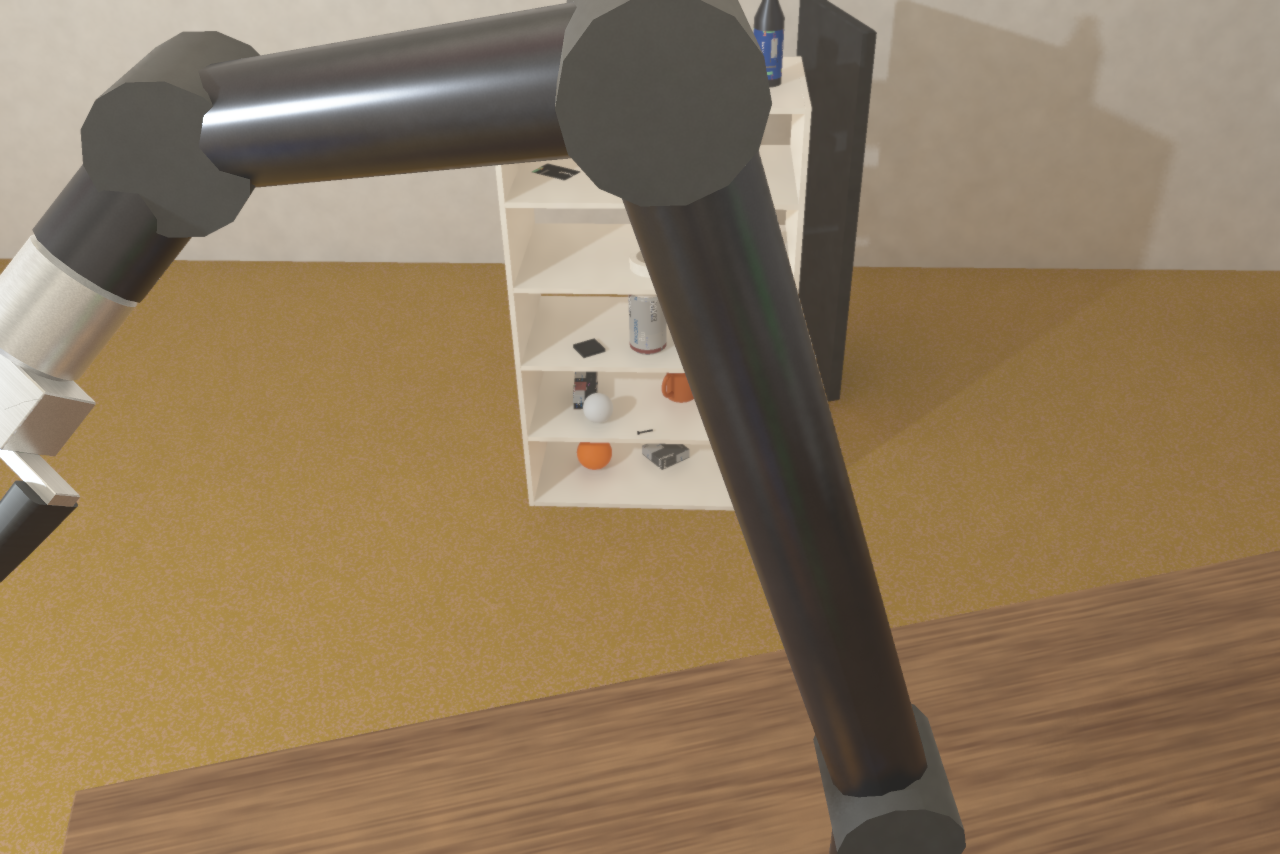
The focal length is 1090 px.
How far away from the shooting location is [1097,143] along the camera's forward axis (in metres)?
3.175

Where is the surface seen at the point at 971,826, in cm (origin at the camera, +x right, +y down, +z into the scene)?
(22.0, 26.5, 72.2)

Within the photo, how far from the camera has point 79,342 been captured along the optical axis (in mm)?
440

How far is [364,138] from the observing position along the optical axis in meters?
0.381

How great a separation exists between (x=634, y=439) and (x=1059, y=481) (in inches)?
39.48

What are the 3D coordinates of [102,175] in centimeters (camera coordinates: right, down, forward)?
(-20.8, -9.7, 42.1)

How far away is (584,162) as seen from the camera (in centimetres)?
32.7

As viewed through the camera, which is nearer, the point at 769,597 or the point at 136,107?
the point at 136,107

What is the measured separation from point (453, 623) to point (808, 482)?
1864mm

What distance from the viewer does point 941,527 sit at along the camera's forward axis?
7.874ft

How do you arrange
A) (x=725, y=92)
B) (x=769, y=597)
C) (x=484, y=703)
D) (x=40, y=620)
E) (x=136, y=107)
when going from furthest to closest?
(x=40, y=620) > (x=484, y=703) > (x=769, y=597) > (x=136, y=107) > (x=725, y=92)

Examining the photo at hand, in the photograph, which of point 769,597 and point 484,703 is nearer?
point 769,597

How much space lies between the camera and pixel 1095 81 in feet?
10.089

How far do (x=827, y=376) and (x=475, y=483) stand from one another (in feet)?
3.068

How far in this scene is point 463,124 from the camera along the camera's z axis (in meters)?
0.360

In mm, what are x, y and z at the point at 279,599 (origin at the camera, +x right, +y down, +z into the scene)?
(-747, 357, 2255)

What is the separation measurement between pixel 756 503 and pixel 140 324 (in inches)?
126.56

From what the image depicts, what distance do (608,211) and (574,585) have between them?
150.4 cm

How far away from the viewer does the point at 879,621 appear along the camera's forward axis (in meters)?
0.473

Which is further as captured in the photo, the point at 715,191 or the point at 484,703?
the point at 484,703

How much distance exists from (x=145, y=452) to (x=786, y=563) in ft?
8.513

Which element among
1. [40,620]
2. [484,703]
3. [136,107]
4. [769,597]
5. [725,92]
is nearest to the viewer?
[725,92]

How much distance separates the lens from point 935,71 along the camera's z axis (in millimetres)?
3087
